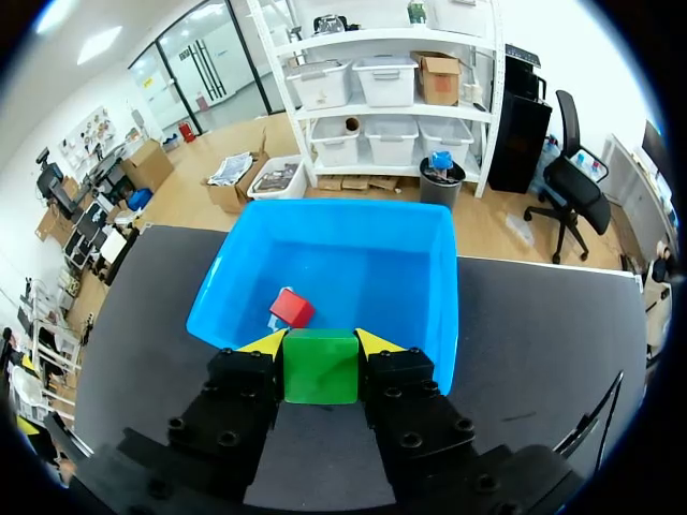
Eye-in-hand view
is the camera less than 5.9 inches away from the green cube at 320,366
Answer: Yes.
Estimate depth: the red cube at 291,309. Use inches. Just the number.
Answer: 8.2
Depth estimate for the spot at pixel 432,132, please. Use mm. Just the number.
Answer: 1116
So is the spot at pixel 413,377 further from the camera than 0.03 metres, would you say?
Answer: Yes.
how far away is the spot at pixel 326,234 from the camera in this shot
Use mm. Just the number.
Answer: 265
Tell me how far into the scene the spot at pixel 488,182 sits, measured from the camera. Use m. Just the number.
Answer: 1.268
